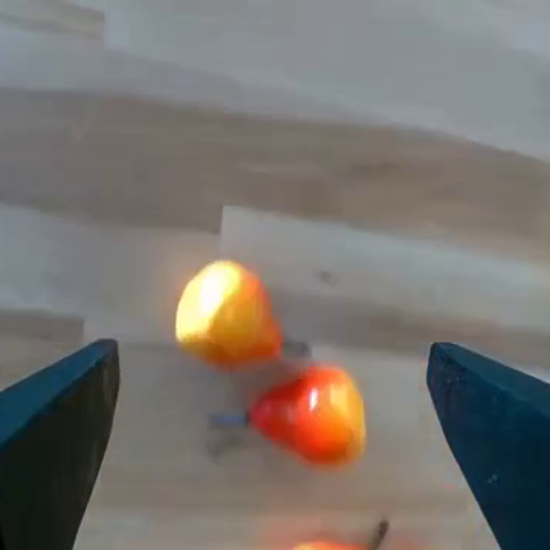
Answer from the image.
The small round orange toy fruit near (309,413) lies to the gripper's right.
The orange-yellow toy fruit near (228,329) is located 3.1 cm from the end effector's fingertips.
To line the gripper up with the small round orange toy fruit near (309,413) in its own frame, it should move 1.5 cm to the right and 3.3 cm down.
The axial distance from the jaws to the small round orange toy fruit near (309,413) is 3.0 cm.
